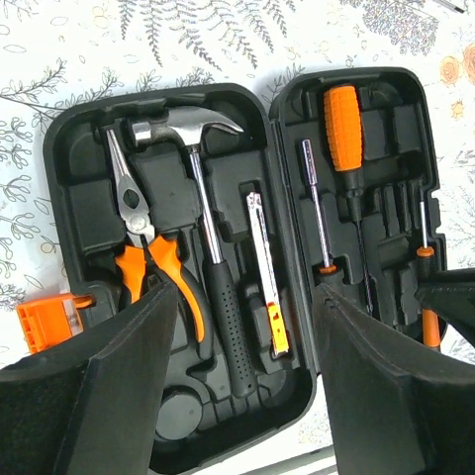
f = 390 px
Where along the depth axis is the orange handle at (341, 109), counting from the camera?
roughly 28.7 centimeters
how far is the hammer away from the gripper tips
roughly 14.0 centimeters
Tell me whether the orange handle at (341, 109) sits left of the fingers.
no
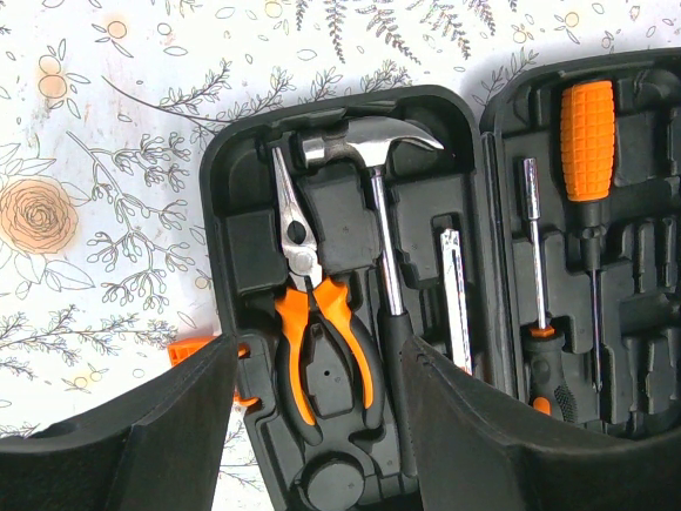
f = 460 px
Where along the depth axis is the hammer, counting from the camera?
roughly 22.8 centimeters
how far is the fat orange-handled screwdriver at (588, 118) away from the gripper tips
roughly 20.0 centimeters
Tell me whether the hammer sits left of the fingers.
no
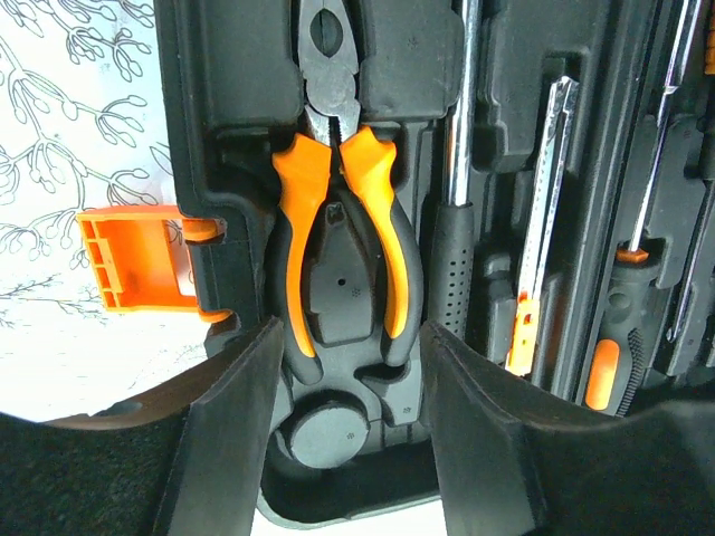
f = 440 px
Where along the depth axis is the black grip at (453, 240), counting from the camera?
roughly 16.2 centimeters
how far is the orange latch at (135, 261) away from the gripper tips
roughly 7.8 centimeters
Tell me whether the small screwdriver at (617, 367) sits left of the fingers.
no
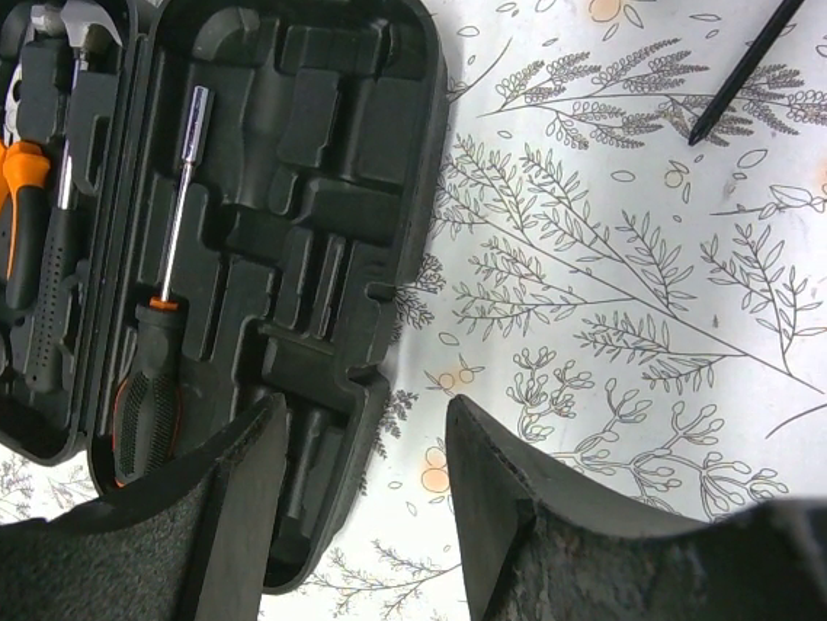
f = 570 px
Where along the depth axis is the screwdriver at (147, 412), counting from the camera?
roughly 27.0 centimeters
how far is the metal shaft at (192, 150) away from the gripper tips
roughly 17.0 centimeters
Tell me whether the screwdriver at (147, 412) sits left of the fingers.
yes
